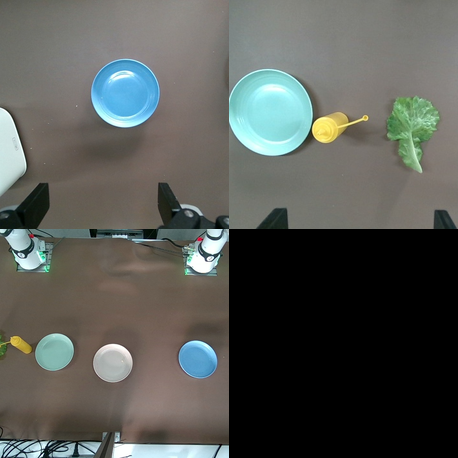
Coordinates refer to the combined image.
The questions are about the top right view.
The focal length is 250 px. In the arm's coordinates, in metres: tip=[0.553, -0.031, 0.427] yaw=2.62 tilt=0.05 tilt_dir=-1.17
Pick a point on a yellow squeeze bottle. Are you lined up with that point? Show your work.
Yellow squeeze bottle: pixel (329, 128)
Going straight down, the gripper lands at: (380, 134)
Offset right in the picture ~ -0.085 m
Offset up in the picture ~ 0.030 m
Picture right, in the arm's axes = (cos(yaw), sin(yaw)) = (cos(2.62), sin(2.62)) = (-0.867, 0.498)
Picture up, in the arm's axes = (-sin(yaw), cos(yaw)) = (-0.498, -0.867)
Move = offset right * picture right + offset up * picture up = -0.085 * (-0.867, 0.498) + 0.030 * (-0.498, -0.867) = (0.059, -0.068) m
New position = tip + move = (0.553, -0.031) + (0.059, -0.068) = (0.612, -0.099) m
Length of the move = sqrt(0.059**2 + (-0.068)**2) = 0.090 m
Lined up (within 0.02 m)? 0.090 >= 0.02, so no
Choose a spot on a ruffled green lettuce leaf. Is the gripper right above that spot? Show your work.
Ruffled green lettuce leaf: pixel (412, 124)
Going straight down, the gripper lands at: (380, 134)
Offset right in the picture ~ 0.073 m
Offset up in the picture ~ 0.023 m
Picture right, in the arm's axes = (cos(yaw), sin(yaw)) = (cos(2.62), sin(2.62)) = (-0.867, 0.498)
Picture up, in the arm's axes = (-sin(yaw), cos(yaw)) = (-0.498, -0.867)
Move = offset right * picture right + offset up * picture up = 0.073 * (-0.867, 0.498) + 0.023 * (-0.498, -0.867) = (-0.075, 0.016) m
New position = tip + move = (0.553, -0.031) + (-0.075, 0.016) = (0.478, -0.015) m
Length of the move = sqrt((-0.075)**2 + 0.016**2) = 0.077 m
Lined up (within 0.02 m)? 0.077 >= 0.02, so no
